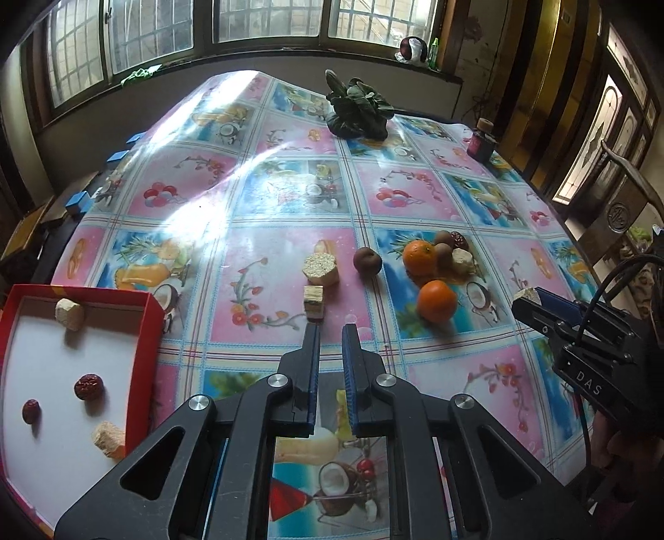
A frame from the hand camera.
The brown fruit width? Give it in millimeters.

24

Check which of the small pale cube and the brown fruit is farther from the camera.

brown fruit

What is the depth value of the red tray? Give it in millimeters.

143

Could you work out the distance between the dark jar at (482,144) and the small pale cube at (313,299)? Give it in millimeters.

491

